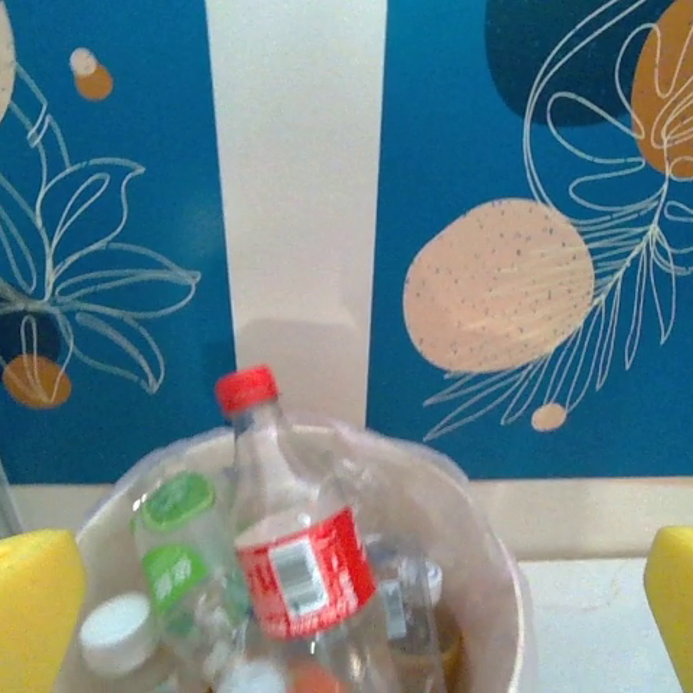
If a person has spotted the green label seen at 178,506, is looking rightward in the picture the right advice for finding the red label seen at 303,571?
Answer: yes
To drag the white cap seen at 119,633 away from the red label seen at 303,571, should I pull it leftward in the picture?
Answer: yes
